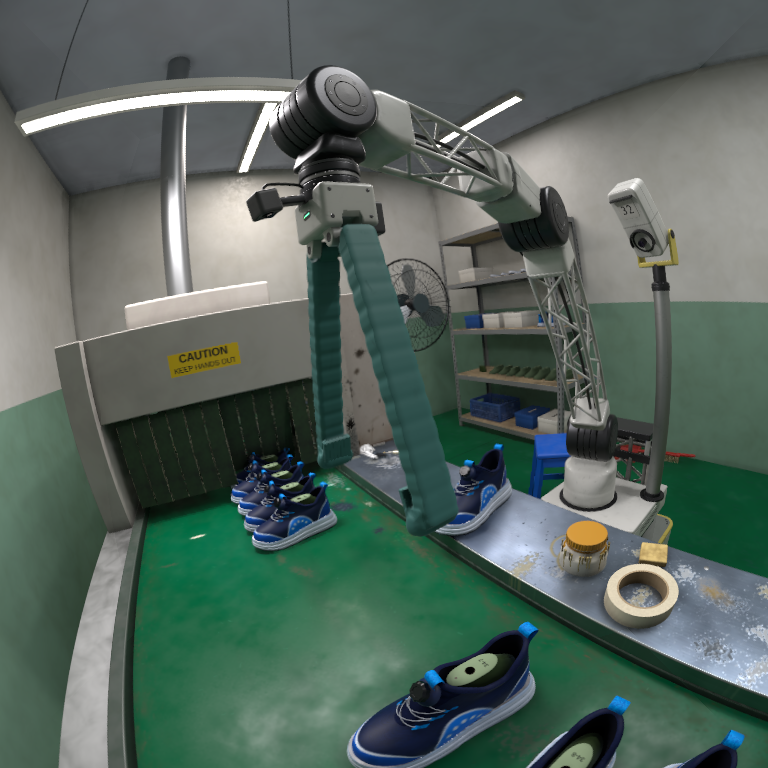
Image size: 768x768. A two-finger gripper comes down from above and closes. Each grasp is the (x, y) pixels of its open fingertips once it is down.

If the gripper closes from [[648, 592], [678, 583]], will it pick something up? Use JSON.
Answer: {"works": true}

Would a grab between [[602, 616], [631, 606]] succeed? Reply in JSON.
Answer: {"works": true}

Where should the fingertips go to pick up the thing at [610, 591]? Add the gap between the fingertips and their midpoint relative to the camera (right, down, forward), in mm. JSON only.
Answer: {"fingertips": [[655, 601], [680, 607]], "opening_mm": 42, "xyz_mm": [394, 307, 325]}

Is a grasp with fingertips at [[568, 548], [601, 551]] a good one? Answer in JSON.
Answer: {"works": false, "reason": "too_narrow"}

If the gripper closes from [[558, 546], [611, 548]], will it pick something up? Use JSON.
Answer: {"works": true}

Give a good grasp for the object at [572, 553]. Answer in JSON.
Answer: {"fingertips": [[557, 550], [611, 547]]}

